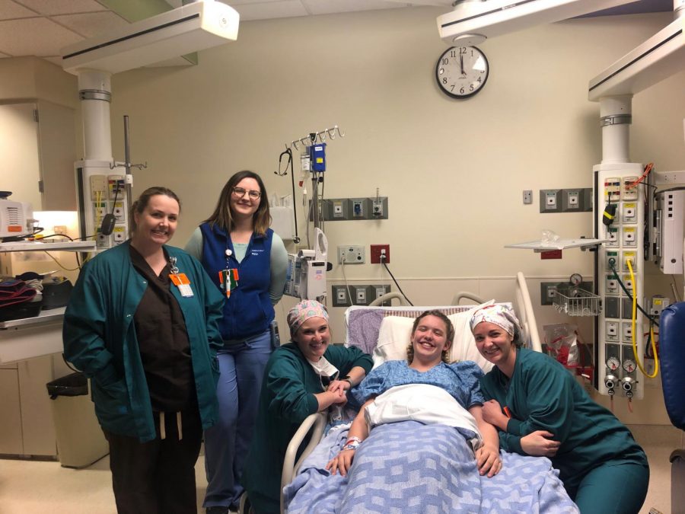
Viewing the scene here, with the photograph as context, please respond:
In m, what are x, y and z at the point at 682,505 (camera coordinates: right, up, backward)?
(1.21, -0.88, -1.85)

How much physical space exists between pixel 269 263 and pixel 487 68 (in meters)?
1.95

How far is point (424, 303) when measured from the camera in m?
3.44

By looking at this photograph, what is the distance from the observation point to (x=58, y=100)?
139 inches

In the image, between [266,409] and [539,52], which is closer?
[266,409]

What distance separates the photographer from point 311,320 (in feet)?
6.85

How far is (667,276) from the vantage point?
3246 millimetres

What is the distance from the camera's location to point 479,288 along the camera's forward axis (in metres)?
3.39

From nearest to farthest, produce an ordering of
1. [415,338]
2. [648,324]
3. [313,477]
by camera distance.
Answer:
1. [313,477]
2. [415,338]
3. [648,324]

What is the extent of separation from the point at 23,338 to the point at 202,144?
1.80 metres

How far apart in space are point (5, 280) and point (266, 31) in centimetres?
222

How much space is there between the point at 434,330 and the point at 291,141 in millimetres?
1851

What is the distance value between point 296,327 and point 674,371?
4.50 feet

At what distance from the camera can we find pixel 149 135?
11.9ft

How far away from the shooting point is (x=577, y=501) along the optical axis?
5.52ft

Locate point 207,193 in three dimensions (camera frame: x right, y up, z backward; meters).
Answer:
(-0.94, 0.44, -3.61)

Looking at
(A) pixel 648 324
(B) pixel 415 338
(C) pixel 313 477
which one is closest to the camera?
(C) pixel 313 477

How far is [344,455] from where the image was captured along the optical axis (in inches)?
69.7

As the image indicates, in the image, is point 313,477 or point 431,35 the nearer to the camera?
point 313,477

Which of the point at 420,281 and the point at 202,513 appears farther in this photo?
the point at 420,281

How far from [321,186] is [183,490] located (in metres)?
2.06

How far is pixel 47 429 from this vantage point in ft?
10.5

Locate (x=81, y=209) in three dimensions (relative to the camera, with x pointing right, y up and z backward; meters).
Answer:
(-1.49, 0.27, -2.96)
